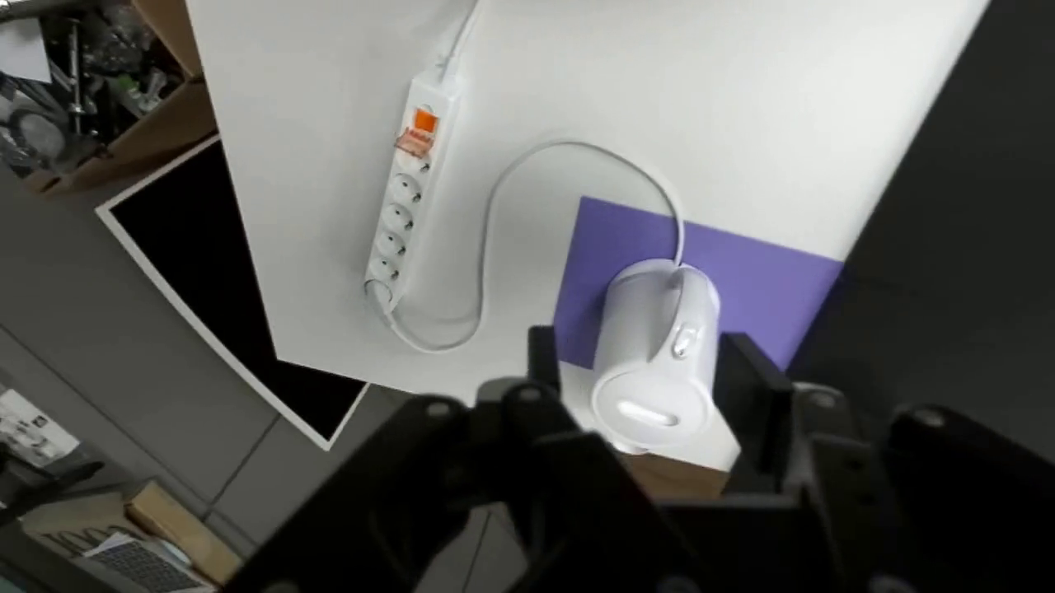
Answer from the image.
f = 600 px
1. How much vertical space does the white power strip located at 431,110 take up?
38 mm.
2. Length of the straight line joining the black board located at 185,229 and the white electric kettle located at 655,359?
1152 mm.
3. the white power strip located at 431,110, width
56 mm.
